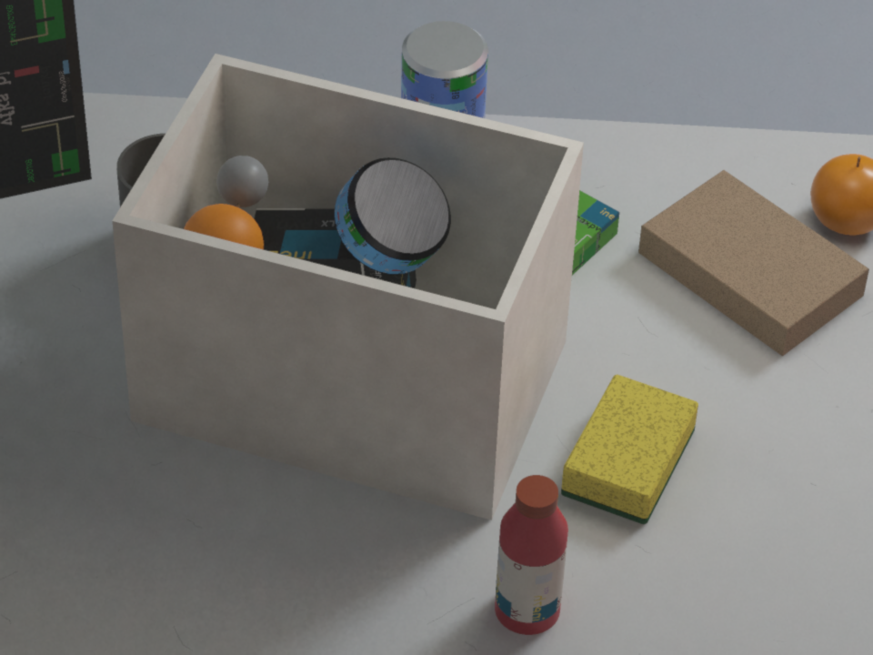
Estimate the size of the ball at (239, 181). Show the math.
Physical size ≈ 3.9 cm
Edges: (216, 181), (267, 181)
Size in pixels = 267 − 216 = 51 px
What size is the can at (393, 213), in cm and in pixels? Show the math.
Physical size ≈ 8.8 cm
Edges: (352, 255), (431, 176)
Size in pixels = √((431 − 352)² + (255 − 176)²) = 112 px
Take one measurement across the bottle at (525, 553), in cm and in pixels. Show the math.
Physical size ≈ 4.8 cm
Edges: (498, 551), (564, 557)
Size in pixels = √((564 − 498)² + (557 − 551)²) = 66 px
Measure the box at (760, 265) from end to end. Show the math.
Physical size ≈ 16.7 cm
Edges: (674, 203), (833, 317)
Size in pixels = √((833 − 674)² + (317 − 203)²) = 196 px
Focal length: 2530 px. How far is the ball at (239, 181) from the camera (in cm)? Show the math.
Distance = focal length × physical size ÷ size in pixels = 2530 × 3.9 ÷ 51 = 193.5 cm
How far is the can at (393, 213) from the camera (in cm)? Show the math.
Distance = focal length × physical size ÷ size in pixels = 2530 × 8.8 ÷ 112 = 198.8 cm
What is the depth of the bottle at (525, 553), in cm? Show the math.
Distance = focal length × physical size ÷ size in pixels = 2530 × 4.8 ÷ 66 = 184.0 cm
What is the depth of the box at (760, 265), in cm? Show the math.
Distance = focal length × physical size ÷ size in pixels = 2530 × 16.7 ÷ 196 = 215.6 cm
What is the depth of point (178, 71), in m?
3.371
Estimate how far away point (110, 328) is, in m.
2.070
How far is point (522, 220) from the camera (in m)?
1.978
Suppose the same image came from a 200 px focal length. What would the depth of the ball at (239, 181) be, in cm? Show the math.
Distance = focal length × physical size ÷ size in pixels = 200 × 3.9 ÷ 51 = 15.3 cm
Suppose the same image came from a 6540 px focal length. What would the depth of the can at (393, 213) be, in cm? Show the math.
Distance = focal length × physical size ÷ size in pixels = 6540 × 8.8 ÷ 112 = 513.9 cm
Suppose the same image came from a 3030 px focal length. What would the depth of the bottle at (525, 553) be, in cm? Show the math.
Distance = focal length × physical size ÷ size in pixels = 3030 × 4.8 ÷ 66 = 220.4 cm
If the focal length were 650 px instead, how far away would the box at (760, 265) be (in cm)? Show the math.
Distance = focal length × physical size ÷ size in pixels = 650 × 16.7 ÷ 196 = 55.4 cm
